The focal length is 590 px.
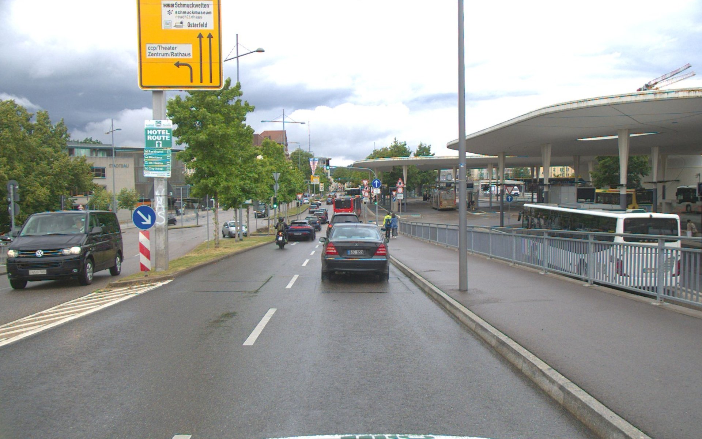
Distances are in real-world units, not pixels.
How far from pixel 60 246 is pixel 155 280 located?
298cm

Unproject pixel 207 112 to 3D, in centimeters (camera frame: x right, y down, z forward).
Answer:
(-634, -418, 2501)

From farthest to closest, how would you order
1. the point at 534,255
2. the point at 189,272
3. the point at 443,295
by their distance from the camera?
the point at 189,272 > the point at 534,255 > the point at 443,295

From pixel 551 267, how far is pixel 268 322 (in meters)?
7.77

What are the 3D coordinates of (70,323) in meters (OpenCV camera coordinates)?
(-4.12, 1.48, 8.48)

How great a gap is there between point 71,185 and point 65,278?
42814 mm

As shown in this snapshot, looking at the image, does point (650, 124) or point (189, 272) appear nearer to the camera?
point (189, 272)

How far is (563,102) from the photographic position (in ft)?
92.5

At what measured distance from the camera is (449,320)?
9.15 m

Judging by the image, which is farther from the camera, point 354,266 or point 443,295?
point 354,266

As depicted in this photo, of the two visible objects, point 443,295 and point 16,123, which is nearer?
point 443,295

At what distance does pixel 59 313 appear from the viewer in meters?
10.0

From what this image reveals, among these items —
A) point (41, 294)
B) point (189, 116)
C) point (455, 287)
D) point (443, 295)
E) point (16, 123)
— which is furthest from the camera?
point (16, 123)

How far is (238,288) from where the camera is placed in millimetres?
13009

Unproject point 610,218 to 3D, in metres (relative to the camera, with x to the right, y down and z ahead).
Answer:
(10.21, 0.09, 23.76)

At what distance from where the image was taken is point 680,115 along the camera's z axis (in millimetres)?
25871

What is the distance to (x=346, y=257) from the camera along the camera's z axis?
13.6 metres

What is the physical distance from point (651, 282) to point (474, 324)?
324 cm

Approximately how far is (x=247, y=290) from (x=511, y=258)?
806 centimetres

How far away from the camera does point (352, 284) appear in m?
14.2

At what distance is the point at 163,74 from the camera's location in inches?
638

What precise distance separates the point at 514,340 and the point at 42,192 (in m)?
44.1

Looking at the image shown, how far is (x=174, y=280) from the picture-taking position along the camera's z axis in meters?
14.6
